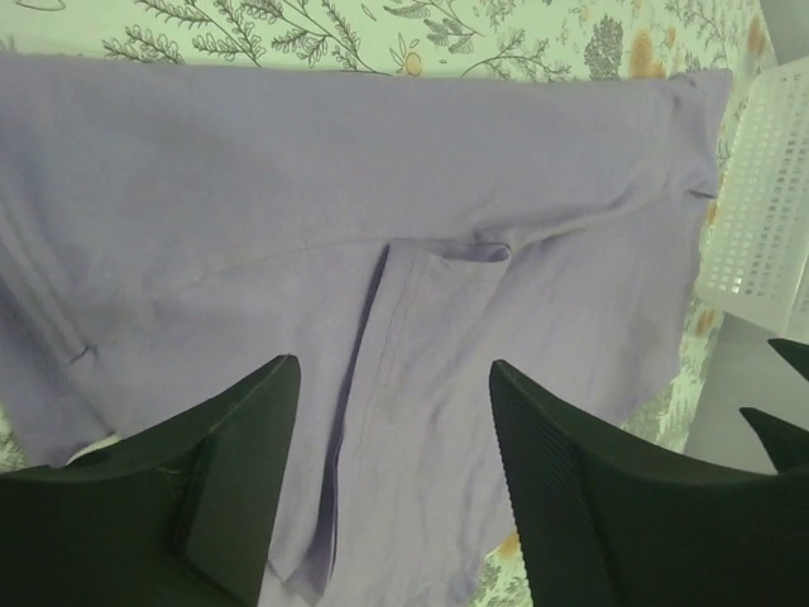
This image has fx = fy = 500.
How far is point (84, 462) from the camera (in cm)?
7.2
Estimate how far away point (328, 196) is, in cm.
21.7
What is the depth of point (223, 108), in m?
0.179
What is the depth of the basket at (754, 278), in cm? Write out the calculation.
Physical span ~ 28.2 cm
Edges: (752, 84), (752, 321)
Span in the image = 321 - 84 = 237 px
Distance from the camera = focal length * physical span / span in the image = 500 * 28.2 / 237 = 59.5 cm
